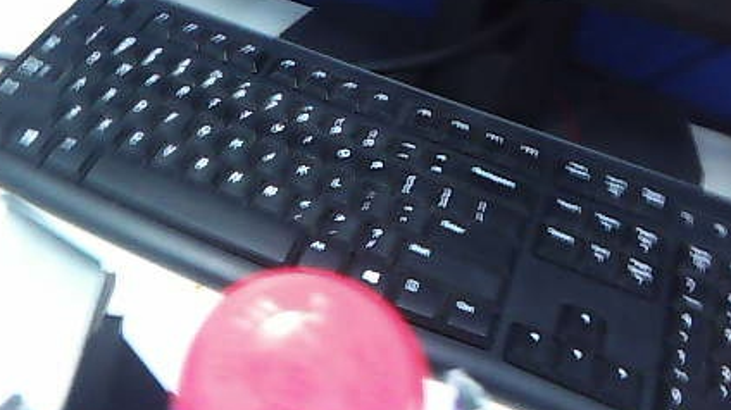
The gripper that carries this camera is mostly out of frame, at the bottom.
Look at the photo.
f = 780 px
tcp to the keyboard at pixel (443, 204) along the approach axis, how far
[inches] About 9.7 in.
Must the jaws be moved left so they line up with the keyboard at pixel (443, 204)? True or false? false
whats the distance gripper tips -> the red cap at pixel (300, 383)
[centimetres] About 1.1 cm straight-line.
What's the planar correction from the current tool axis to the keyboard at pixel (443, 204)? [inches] Move the gripper 2.7 in right and 6.6 in down.
